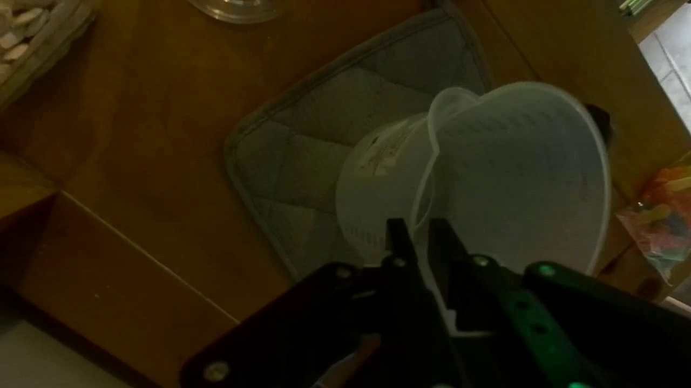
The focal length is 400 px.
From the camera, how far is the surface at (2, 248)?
28.2 cm
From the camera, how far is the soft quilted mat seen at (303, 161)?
29.6 cm
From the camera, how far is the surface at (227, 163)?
28.9 cm
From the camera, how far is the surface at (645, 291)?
38.5 cm
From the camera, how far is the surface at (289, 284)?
32.3 cm
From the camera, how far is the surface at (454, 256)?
13.6 cm
